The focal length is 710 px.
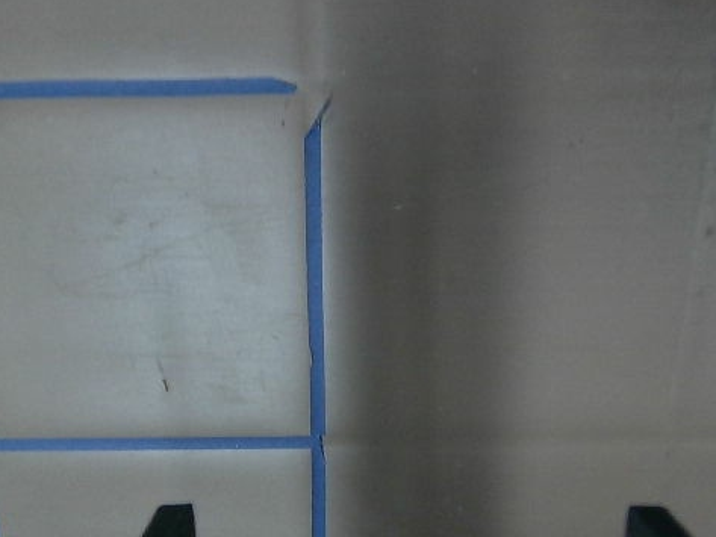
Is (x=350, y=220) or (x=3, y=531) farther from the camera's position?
(x=3, y=531)

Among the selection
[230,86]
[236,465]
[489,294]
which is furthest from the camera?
[236,465]

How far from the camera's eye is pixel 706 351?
0.468m

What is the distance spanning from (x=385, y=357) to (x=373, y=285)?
0.051 meters

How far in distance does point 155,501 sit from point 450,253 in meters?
0.270

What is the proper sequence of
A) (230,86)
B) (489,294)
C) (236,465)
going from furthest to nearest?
1. (236,465)
2. (489,294)
3. (230,86)

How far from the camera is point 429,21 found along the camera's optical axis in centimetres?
40.8

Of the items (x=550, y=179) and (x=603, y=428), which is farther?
(x=603, y=428)

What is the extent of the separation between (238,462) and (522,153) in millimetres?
278

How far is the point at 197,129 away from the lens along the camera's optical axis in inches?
16.63

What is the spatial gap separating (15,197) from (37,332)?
8.8cm

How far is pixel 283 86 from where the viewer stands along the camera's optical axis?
0.417m

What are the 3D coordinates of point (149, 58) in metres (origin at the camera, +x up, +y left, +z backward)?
(0.121, 0.121, -0.411)

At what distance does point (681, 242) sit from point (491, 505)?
22.0 cm

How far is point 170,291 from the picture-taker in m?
0.450

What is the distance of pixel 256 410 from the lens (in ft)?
1.555

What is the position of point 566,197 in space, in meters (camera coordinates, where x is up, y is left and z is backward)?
(0.043, -0.128, -0.438)

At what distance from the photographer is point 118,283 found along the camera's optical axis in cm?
44.8

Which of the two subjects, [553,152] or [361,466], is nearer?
[553,152]

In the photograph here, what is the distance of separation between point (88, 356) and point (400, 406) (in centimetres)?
20.9

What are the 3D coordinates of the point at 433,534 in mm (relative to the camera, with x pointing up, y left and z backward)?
(-192, -54, -504)

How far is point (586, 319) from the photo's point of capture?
460 millimetres

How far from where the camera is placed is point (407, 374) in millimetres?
469
